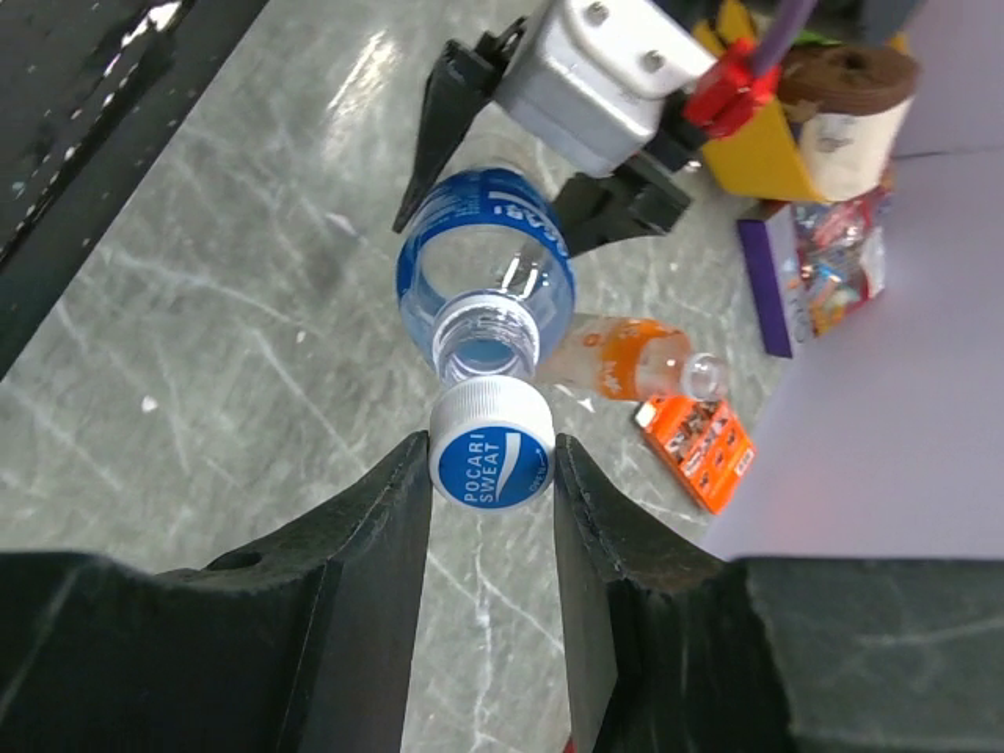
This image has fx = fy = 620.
teleop here, will the blue-and-white cap fit between the pads at 50 mm open? (Y/N) Y
How far is the blue label @ (493, 466) from where the picture was taken? No need to be exact. About 140 mm
Camera-wise, the bottle @ (625, 360) or the blue-and-white cap, which is closer? The blue-and-white cap
